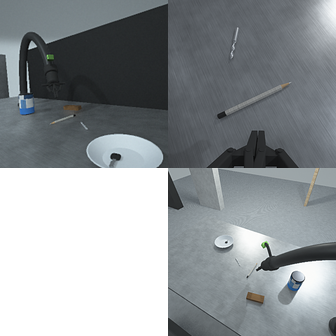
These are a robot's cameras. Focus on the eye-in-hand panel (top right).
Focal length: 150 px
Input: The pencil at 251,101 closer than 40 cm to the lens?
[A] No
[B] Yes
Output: B
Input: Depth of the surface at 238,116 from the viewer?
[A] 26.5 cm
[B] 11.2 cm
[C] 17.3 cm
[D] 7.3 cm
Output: A
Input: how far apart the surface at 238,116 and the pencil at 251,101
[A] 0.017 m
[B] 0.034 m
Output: B
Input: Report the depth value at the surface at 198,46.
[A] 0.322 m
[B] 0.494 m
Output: A
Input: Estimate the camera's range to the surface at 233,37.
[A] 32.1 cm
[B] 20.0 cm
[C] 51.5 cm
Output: A
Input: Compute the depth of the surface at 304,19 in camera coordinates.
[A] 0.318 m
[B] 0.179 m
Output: A
